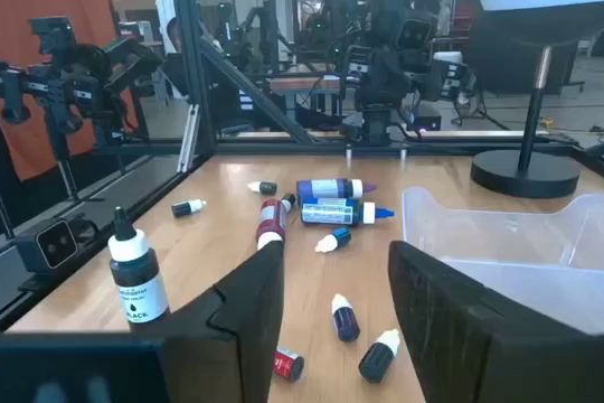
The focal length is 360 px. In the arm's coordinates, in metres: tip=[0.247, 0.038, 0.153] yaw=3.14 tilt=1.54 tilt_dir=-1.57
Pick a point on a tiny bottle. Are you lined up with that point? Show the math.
Tiny bottle: pixel (380, 354)
Spot straight below the gripper: below the image
Offset right in the image ~ 0.037 m
Offset up in the image ~ 0.111 m
Image right, in the arm's axes = (cos(yaw), sin(yaw)) = (cos(3.14), sin(3.14)) = (-1.000, 0.002)
Image up, in the arm's axes = (-sin(yaw), cos(yaw)) = (-0.002, -1.000)
Move = offset right * image right + offset up * image up = 0.037 * (-1.000, 0.002) + 0.111 * (-0.002, -1.000) = (-0.037, -0.111) m
New position = tip + move = (0.247, 0.038) + (-0.037, -0.111) = (0.210, -0.073) m
Length of the move = sqrt((-0.037)**2 + (-0.111)**2) = 0.117 m
Lined up (within 0.02 m)? 0.117 >= 0.02, so no
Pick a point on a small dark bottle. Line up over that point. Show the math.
Small dark bottle: pixel (134, 262)
Spot straight below the gripper: below the image
Offset right in the image ~ -0.148 m
Offset up in the image ~ 0.147 m
Image right, in the arm's axes = (cos(yaw), sin(yaw)) = (cos(3.14), sin(3.14)) = (-1.000, 0.002)
Image up, in the arm's axes = (-sin(yaw), cos(yaw)) = (-0.002, -1.000)
Move = offset right * image right + offset up * image up = -0.148 * (-1.000, 0.002) + 0.147 * (-0.002, -1.000) = (0.148, -0.147) m
New position = tip + move = (0.247, 0.038) + (0.148, -0.147) = (0.395, -0.109) m
Length of the move = sqrt(0.148**2 + (-0.147)**2) = 0.209 m
Already lined up (within 0.02 m)? 0.209 >= 0.02, so no
